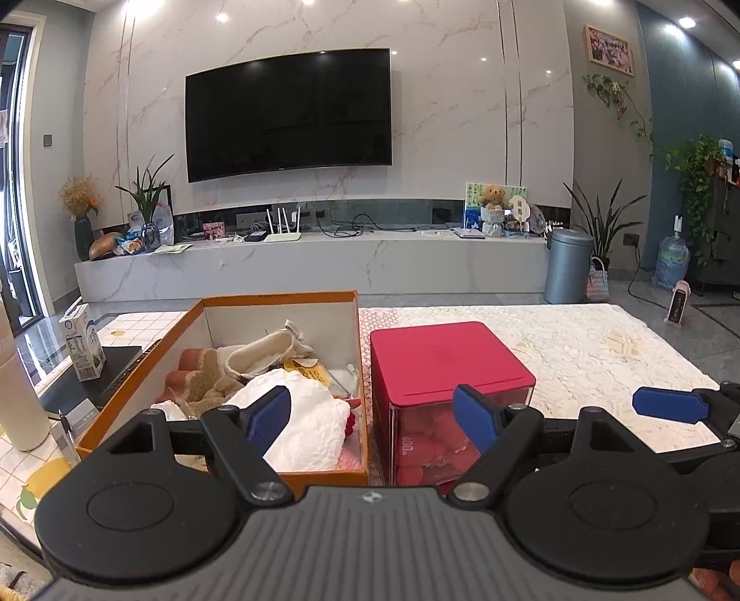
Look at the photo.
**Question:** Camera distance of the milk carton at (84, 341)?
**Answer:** around 38.9 cm

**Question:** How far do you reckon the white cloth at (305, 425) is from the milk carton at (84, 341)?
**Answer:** around 40.4 cm

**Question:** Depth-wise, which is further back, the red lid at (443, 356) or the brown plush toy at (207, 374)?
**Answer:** the brown plush toy

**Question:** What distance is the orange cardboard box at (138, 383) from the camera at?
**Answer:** around 26.8 cm

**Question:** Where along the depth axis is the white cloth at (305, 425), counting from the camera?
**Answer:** around 27.2 cm

